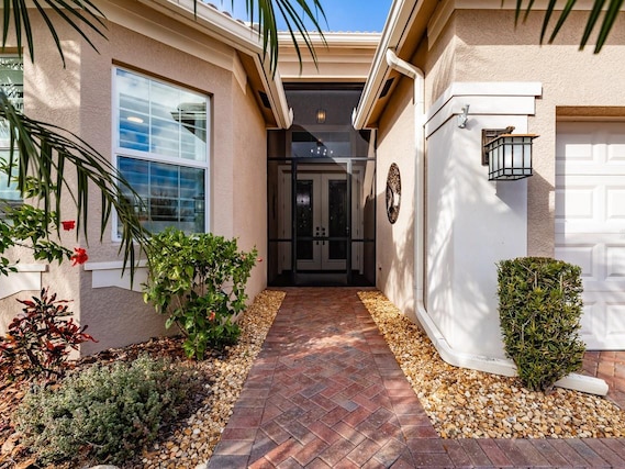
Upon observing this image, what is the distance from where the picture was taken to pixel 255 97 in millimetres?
5637

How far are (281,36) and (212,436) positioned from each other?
765 centimetres

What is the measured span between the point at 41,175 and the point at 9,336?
256 cm

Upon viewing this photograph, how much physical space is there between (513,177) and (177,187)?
3.88 meters

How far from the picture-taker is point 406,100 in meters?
4.78

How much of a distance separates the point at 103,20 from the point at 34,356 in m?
3.53

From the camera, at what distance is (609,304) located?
340 centimetres

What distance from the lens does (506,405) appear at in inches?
99.5

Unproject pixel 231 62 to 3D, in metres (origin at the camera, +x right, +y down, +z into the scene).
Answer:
(-1.11, -2.38, 4.23)

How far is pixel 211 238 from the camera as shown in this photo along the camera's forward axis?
357 cm

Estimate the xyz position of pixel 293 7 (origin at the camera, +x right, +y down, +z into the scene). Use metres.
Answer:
(-0.10, -1.21, 1.62)

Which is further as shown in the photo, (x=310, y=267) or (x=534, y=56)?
(x=310, y=267)

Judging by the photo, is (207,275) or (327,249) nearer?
(207,275)

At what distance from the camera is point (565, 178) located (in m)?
3.39

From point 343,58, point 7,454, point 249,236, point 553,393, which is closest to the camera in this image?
point 7,454

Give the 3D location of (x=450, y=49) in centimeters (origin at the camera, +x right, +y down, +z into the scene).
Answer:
(148, -197, 321)

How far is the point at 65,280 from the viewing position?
335 centimetres

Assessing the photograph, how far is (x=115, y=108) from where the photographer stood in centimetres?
358

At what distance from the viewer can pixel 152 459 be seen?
83.1 inches

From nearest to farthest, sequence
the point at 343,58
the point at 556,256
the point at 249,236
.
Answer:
the point at 556,256
the point at 249,236
the point at 343,58

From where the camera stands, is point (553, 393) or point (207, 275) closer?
point (553, 393)

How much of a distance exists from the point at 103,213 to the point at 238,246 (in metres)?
3.07

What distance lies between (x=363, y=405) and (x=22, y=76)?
4937mm
